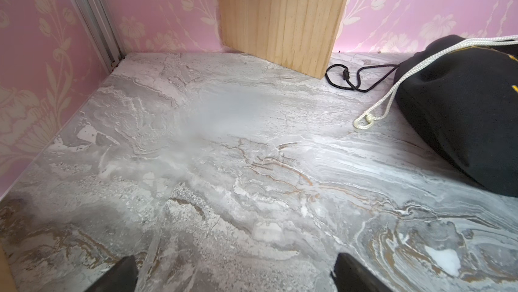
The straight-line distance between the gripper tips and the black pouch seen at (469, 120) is 7.5 in.
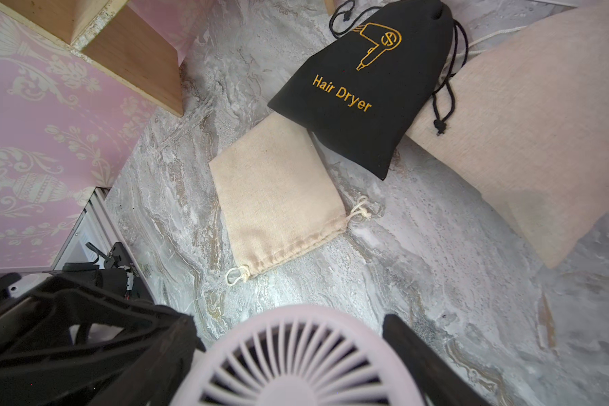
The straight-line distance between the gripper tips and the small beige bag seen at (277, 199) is 12.0 in.
